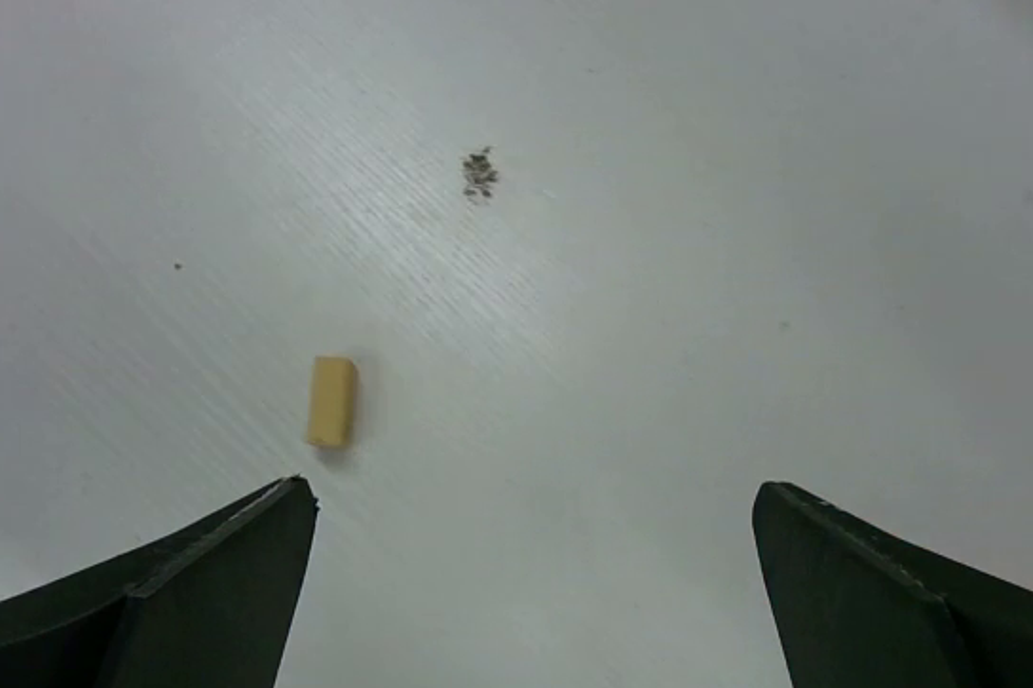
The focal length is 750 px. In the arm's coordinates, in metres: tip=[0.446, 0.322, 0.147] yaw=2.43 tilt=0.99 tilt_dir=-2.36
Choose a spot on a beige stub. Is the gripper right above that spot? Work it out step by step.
Beige stub: at (335, 375)
Where the gripper would land: (495, 496)
Offset right in the image ≈ -0.058 m
Offset up in the image ≈ 0.043 m
Image right, in the arm's axes = (cos(yaw), sin(yaw)) = (cos(2.43), sin(2.43)) = (-0.757, 0.653)
Image up, in the arm's axes = (-sin(yaw), cos(yaw)) = (-0.653, -0.757)
Move = offset right × image right + offset up × image up = -0.058 × (-0.757, 0.653) + 0.043 × (-0.653, -0.757) = (0.016, -0.070) m
Goal = tip + move = (0.446, 0.322) + (0.016, -0.070) = (0.462, 0.252) m
Distance to move = √(0.016² + (-0.070)²) = 0.072 m
Lined up (within 0.02 m)? 0.072 ≥ 0.02, so no
